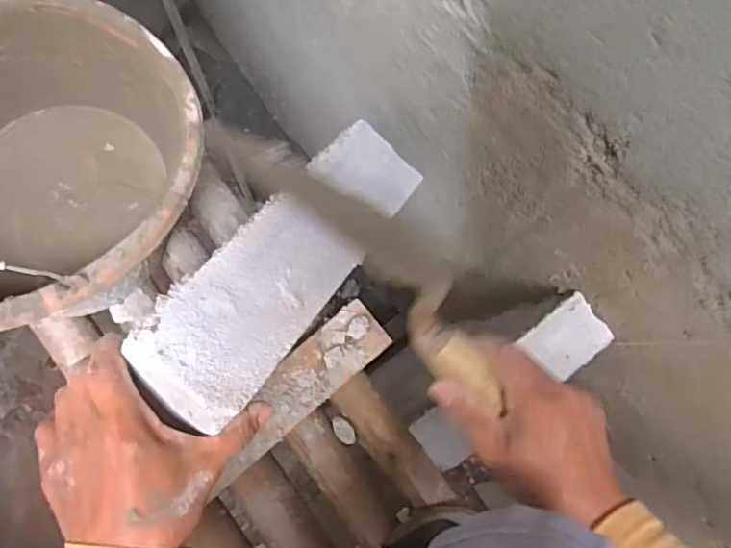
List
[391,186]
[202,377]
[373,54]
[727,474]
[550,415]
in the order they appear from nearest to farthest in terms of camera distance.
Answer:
[202,377] < [550,415] < [391,186] < [727,474] < [373,54]

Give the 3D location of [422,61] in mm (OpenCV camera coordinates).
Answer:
(72, -269, 754)

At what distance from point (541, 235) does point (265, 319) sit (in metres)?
0.50

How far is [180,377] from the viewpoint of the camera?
326 mm

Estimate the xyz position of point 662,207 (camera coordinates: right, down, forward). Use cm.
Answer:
(25.3, -5.7, 50.9)

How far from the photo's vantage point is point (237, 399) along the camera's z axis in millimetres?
336

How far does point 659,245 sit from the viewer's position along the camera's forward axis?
0.55 meters

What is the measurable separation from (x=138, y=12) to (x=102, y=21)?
1.51 metres

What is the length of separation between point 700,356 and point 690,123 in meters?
0.29

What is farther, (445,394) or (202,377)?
(445,394)

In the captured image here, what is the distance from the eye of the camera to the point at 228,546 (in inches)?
22.90

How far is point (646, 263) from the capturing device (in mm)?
591

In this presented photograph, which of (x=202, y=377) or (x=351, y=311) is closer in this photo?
(x=202, y=377)

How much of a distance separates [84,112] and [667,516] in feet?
3.58

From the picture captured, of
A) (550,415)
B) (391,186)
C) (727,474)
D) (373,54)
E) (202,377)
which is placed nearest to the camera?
(202,377)

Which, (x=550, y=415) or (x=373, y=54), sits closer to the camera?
(x=550, y=415)

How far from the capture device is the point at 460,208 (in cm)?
102.0

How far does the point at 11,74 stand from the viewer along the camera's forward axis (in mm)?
520

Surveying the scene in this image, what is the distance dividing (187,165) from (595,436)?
1.139 ft

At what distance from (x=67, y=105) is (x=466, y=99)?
0.43 meters

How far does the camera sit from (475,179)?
0.86 metres

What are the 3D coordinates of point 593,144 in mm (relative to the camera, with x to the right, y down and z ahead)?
(207, -117, 541)

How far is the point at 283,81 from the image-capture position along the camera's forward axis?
1531 millimetres
